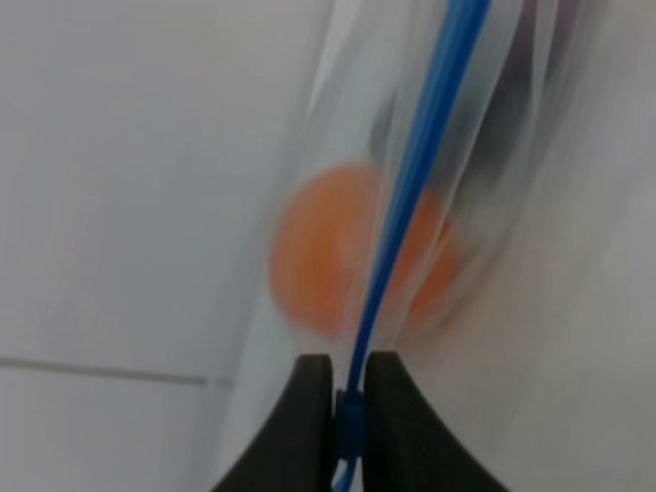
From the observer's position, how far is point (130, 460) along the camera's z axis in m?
0.51

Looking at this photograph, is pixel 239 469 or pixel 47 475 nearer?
pixel 239 469

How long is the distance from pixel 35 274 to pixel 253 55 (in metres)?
0.23

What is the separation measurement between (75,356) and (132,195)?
0.13 meters

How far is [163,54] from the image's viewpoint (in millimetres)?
468

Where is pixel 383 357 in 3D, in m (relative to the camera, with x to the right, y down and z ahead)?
(0.010, 0.020, 0.118)

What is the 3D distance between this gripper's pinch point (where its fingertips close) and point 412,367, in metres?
0.20

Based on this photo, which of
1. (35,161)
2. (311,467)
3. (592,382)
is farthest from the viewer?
(35,161)

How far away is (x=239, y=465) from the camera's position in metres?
0.08

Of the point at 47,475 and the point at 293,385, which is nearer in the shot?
the point at 293,385

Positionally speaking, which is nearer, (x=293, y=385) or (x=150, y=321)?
(x=293, y=385)

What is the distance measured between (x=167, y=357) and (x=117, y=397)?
5.0 cm

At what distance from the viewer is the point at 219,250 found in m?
0.50

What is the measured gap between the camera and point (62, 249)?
18.24 inches

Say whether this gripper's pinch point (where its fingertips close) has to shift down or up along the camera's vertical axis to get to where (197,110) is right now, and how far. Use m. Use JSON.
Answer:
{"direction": "up", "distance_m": 0.137}

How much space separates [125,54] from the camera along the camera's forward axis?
460 millimetres

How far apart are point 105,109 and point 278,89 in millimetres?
131

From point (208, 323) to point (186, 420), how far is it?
8.5cm

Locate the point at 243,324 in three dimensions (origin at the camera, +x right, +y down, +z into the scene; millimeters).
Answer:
(-75, 62, 516)

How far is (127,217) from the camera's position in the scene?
1.556 ft

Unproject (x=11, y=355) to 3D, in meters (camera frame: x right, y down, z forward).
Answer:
(-0.239, 0.078, 0.467)

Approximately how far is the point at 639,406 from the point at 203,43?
39.4 centimetres

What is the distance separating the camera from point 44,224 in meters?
0.46

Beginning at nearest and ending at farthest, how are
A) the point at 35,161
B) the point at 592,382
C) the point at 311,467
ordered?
the point at 311,467 < the point at 592,382 < the point at 35,161

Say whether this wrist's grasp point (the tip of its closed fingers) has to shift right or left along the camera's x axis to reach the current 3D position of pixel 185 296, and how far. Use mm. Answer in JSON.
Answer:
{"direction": "left", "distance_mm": 122}

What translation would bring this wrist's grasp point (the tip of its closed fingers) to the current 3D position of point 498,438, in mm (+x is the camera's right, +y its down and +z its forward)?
(65, 48, 134)

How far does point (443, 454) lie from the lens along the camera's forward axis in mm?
86
